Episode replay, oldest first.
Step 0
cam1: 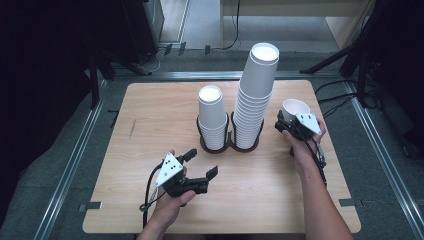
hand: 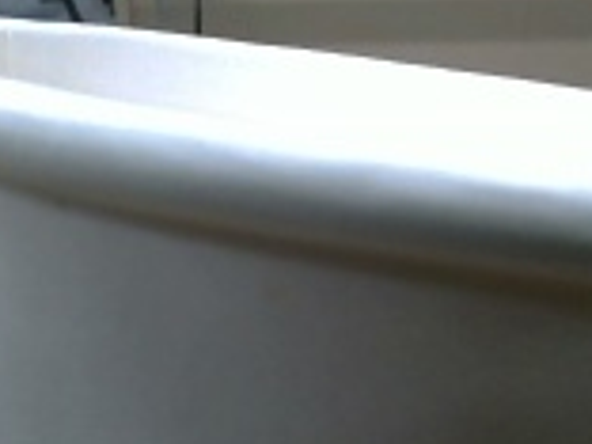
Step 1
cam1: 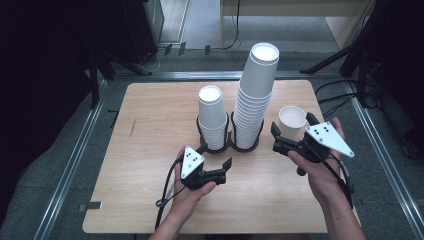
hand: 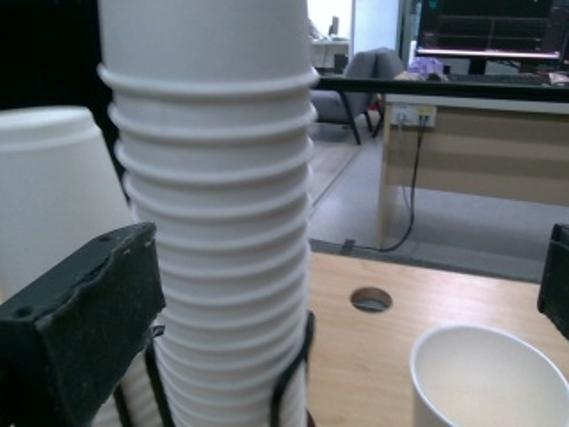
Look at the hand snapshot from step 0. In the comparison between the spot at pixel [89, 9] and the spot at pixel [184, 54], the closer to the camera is the spot at pixel [184, 54].
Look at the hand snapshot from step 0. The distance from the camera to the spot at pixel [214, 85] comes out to 5 inches.
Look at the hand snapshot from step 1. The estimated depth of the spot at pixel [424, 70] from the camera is 64 inches.
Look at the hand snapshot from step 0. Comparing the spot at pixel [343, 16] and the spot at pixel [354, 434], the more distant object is the spot at pixel [343, 16].
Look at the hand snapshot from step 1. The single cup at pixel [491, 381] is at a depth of 10 inches.
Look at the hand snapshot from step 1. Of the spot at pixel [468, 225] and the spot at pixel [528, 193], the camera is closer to the spot at pixel [528, 193].
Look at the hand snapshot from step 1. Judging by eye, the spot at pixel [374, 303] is 18 inches from the camera.
